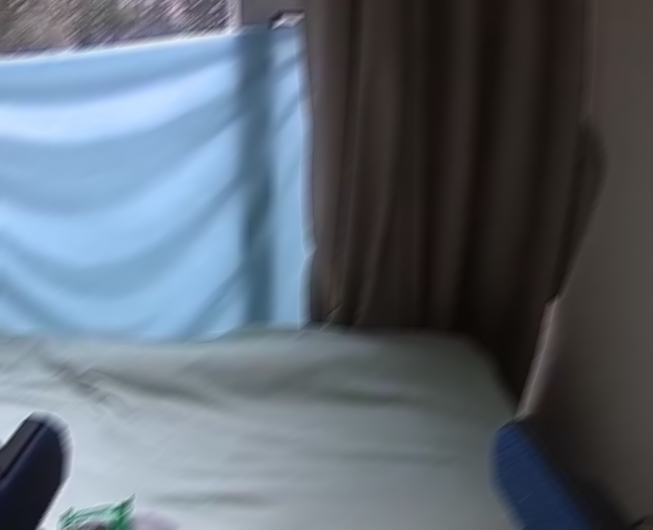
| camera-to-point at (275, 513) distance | 0.636 m |
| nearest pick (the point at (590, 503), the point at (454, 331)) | The point at (590, 503) |
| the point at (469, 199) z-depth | 0.966 m |
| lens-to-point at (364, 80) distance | 0.811 m |
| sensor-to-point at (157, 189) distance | 1.080 m |
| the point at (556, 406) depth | 0.960 m |
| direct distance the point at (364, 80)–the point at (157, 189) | 0.536 m |
